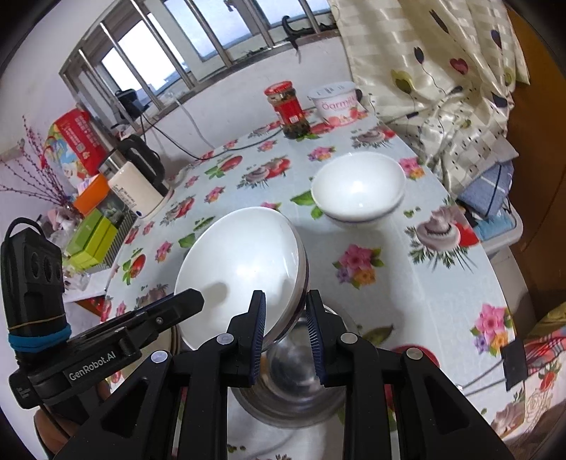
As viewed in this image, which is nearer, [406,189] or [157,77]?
[406,189]

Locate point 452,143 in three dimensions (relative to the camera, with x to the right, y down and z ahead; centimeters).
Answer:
(38.6, -22.0, 34.4)

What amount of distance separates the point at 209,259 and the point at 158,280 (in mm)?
271

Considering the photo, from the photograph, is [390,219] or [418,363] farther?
[390,219]

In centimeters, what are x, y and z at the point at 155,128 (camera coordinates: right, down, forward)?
(-45.2, -39.7, 60.3)

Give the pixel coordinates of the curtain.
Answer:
(435, 71)

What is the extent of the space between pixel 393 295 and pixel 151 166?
59.3cm

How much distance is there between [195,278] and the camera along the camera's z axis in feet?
0.566

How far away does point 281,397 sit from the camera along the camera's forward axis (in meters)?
0.176

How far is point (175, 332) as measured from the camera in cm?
26.0

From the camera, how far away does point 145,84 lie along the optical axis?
47.6cm

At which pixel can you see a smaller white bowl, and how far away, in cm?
(357, 191), 26.6 cm

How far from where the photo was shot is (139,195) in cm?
50.6

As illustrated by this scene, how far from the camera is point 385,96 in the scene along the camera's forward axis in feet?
1.426

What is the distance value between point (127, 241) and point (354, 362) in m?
0.706

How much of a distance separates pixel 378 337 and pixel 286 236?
0.444 feet

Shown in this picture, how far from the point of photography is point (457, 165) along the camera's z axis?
1.180 ft

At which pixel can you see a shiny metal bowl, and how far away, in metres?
(294, 375), 0.190 metres

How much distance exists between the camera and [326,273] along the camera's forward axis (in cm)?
24.5

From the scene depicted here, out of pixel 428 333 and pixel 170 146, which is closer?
pixel 428 333
